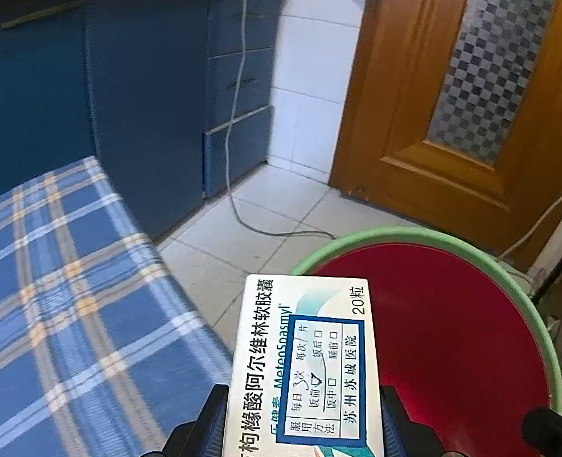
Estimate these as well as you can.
What depth does the camera see point [294, 137] at?
About 135.3 cm
Distance of point [418, 12] from the lens?
About 84.5 cm
depth of point [552, 219]
About 97.5 cm
